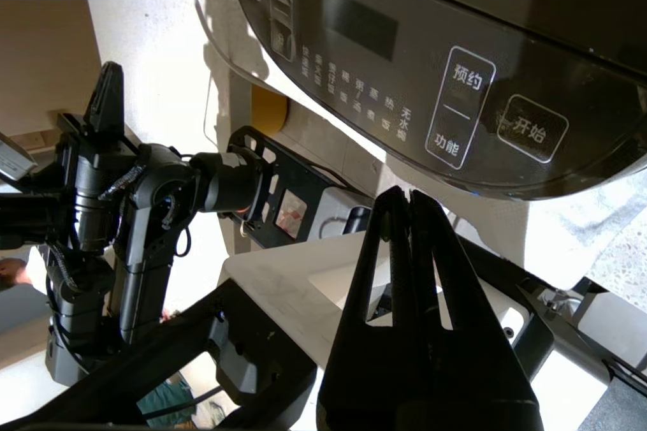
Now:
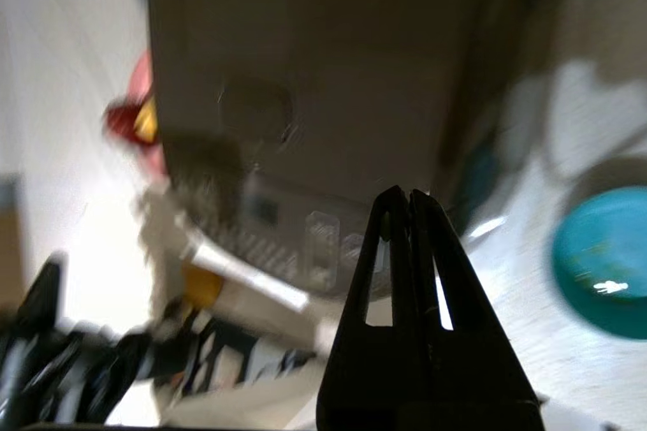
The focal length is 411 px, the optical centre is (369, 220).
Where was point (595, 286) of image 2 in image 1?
out of view
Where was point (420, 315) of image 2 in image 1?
on the gripper
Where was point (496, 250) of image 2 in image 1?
hidden
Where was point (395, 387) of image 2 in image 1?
on the gripper
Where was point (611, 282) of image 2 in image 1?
out of view
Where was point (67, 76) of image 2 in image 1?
out of view
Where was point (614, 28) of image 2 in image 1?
out of view
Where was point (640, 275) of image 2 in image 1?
out of view
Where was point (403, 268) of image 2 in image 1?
on the gripper
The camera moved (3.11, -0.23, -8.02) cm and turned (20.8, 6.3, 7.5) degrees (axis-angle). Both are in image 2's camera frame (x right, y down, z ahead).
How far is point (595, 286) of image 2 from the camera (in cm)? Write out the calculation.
Same point in image 1: out of view, so can't triangulate
Depth by eye ≈ 33.5 cm
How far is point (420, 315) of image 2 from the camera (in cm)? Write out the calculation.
Same point in image 1: it moves with the camera, so can't triangulate
Depth by eye ≈ 8.7 cm
